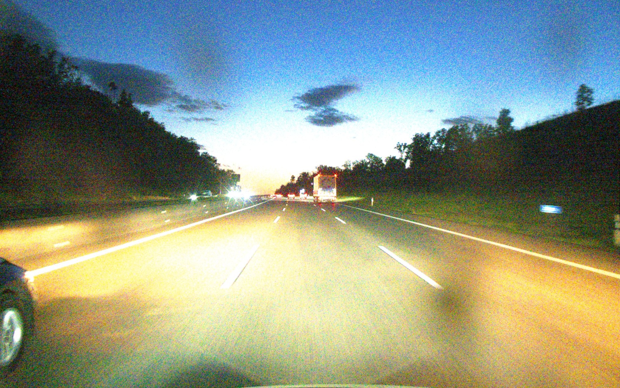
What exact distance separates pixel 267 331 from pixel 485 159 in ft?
168

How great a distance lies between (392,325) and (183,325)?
2.32m

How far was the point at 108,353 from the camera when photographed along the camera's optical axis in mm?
4809

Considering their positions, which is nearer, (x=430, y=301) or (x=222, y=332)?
(x=222, y=332)

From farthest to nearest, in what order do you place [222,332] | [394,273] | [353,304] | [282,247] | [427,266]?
[282,247] → [427,266] → [394,273] → [353,304] → [222,332]

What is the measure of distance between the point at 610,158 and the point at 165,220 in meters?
24.5

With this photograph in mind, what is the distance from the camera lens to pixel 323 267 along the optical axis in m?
10.2

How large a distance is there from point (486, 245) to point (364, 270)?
5696mm

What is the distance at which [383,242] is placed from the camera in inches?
581

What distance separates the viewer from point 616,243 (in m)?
15.2

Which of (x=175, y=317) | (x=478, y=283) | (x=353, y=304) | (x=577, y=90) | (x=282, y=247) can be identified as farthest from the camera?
(x=577, y=90)

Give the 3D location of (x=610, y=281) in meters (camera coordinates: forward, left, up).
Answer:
(8.75, -4.96, -1.44)

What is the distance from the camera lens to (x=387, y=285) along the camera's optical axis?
8.24 m

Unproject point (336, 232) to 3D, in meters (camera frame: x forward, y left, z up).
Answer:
(18.49, -0.76, -1.40)

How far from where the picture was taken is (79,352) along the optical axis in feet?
15.7

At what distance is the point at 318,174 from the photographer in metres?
73.7

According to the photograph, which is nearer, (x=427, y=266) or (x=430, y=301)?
(x=430, y=301)

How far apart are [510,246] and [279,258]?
21.9ft

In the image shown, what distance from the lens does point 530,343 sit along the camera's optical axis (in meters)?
5.21

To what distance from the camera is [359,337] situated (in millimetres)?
5370

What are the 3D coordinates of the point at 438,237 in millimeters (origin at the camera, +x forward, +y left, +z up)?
(16693, -3950, -1423)

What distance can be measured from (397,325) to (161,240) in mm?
10817

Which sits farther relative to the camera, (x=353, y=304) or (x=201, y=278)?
(x=201, y=278)
